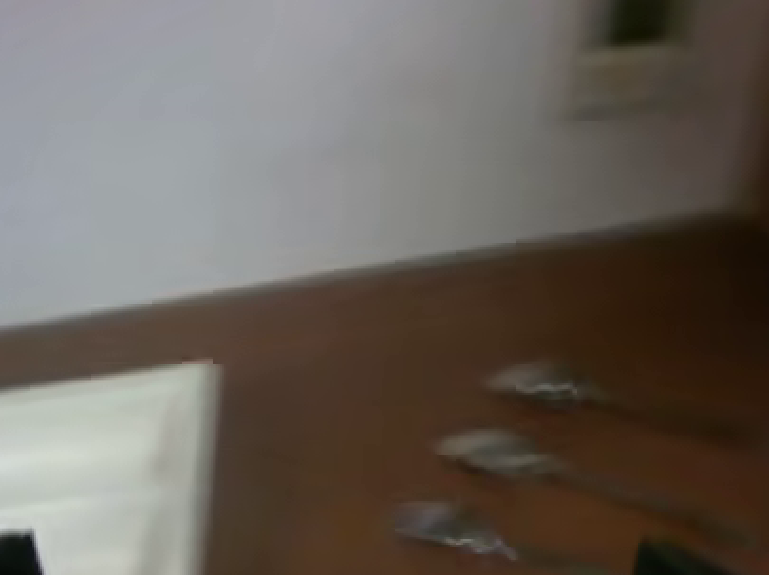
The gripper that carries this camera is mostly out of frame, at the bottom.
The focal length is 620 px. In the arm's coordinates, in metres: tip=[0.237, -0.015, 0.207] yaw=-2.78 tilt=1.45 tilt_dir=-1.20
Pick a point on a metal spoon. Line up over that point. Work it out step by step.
Metal spoon: at (492, 452)
Spot straight below the gripper: below the picture
Error right in the picture ≈ 0.088 m
Error up in the picture ≈ 0.259 m
Picture right, in the arm's axes = (cos(yaw), sin(yaw)) = (cos(-2.78), sin(-2.78)) = (-0.935, -0.354)
Picture up, in the arm's axes = (-sin(yaw), cos(yaw)) = (0.354, -0.935)
Move = error right · picture right + error up · picture up = 0.088 · (-0.935, -0.354) + 0.259 · (0.354, -0.935) = (0.009, -0.273) m
New position = tip + move = (0.237, -0.015) + (0.009, -0.273) = (0.246, -0.288) m
Length of the move = √(0.009² + (-0.273)²) = 0.273 m
Already lined up (within 0.02 m)? 0.273 ≥ 0.02, so no
